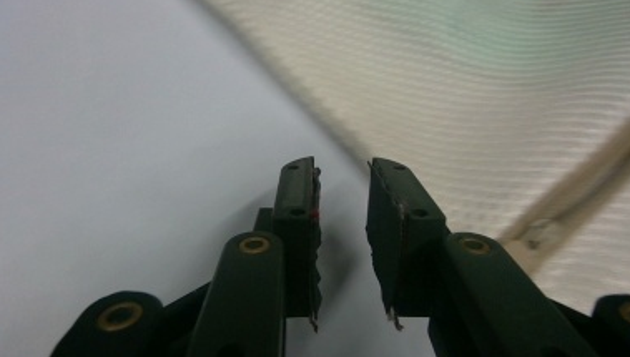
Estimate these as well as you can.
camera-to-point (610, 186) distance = 5.0 in.
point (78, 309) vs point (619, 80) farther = Point (619, 80).
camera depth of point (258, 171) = 5.2 in.
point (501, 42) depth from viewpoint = 6.3 in.
